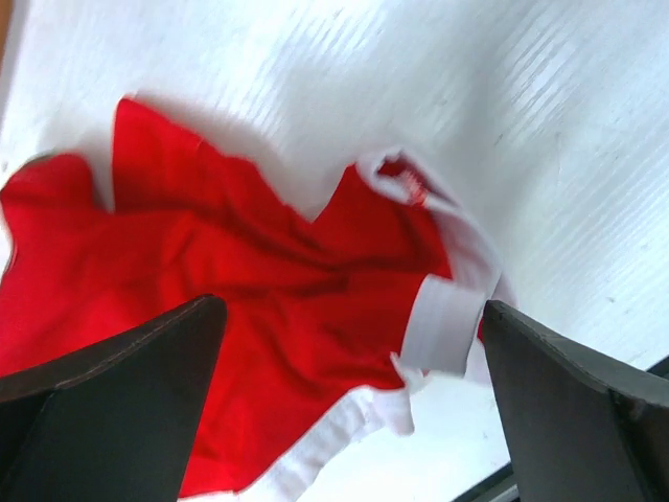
measured depth of the surface at [575, 474] (cm)	7.7
the surface at [142, 212] depth from viewpoint (cm)	16.3
direct distance the surface at [575, 474]–the surface at [598, 278] (cm)	11.6
camera depth of the surface at [158, 135] (cm)	15.5
the surface at [64, 437]/the surface at [463, 192] closer to camera	surface at [64, 437]
measured depth of the surface at [584, 289] (cm)	17.4
